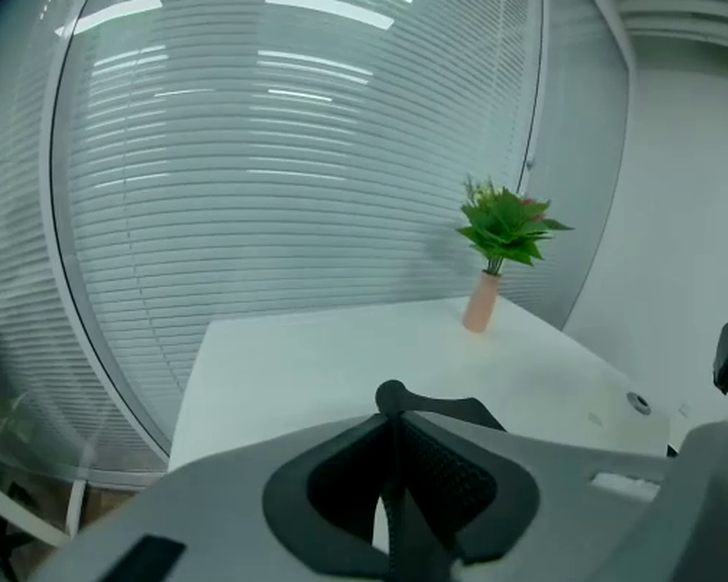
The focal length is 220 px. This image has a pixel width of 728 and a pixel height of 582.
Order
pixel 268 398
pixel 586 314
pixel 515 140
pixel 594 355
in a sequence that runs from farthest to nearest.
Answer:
pixel 586 314, pixel 515 140, pixel 594 355, pixel 268 398

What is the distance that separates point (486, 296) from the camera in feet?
1.354

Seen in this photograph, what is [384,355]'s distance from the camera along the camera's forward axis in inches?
14.35

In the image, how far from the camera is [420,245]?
0.522 metres

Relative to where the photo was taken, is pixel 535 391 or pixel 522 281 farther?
pixel 522 281

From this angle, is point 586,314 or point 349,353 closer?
point 349,353

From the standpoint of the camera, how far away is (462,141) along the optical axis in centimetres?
43.8

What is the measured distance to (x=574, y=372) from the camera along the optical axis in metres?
0.315

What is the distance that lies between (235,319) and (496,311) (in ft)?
2.142

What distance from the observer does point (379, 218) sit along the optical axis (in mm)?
464

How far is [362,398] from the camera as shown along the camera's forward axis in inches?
11.03

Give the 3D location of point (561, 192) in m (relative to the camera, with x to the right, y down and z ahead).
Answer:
(0.770, -0.414, 0.618)

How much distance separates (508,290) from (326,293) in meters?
0.680

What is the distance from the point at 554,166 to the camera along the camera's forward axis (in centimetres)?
55.0

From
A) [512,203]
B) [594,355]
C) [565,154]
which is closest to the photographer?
[512,203]

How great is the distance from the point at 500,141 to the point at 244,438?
2.678 ft

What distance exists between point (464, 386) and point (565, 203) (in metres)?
0.940

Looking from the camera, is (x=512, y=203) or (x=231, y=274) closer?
(x=512, y=203)

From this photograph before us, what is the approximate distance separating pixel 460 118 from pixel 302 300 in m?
0.566

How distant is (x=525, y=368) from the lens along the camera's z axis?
336 mm

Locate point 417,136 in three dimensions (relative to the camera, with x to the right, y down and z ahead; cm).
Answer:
(10.5, -33.9, 40.9)

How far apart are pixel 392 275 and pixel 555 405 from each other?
436 mm

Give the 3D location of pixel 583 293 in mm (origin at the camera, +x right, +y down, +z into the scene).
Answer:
(1552, -2, 1094)
